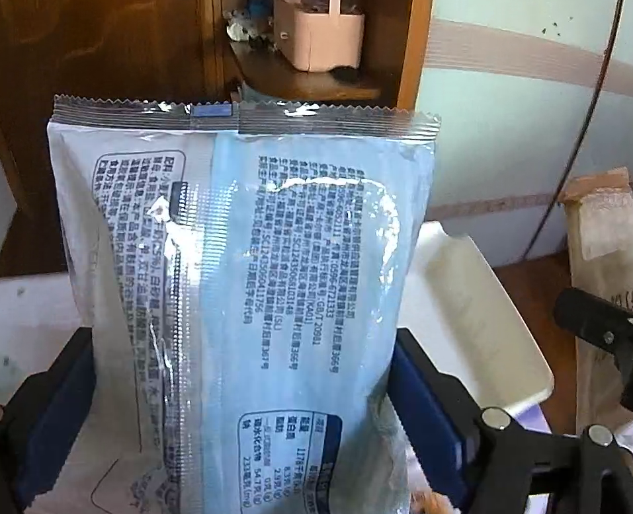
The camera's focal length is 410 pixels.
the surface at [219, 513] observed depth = 8.8 centimetres
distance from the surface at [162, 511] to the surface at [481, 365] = 43.8 centimetres
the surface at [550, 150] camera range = 114.4 centimetres
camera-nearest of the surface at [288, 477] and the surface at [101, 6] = The surface at [288, 477]
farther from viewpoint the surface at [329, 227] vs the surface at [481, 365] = The surface at [481, 365]
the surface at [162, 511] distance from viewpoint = 8.5 centimetres
